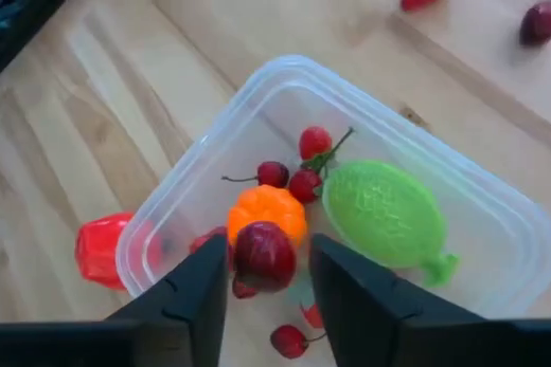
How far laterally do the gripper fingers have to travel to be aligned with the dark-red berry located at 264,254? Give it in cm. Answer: 0.4 cm to the left
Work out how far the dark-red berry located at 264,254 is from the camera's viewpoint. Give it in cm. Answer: 11.0 cm
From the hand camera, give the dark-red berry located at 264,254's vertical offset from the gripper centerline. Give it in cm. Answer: 0.3 cm down
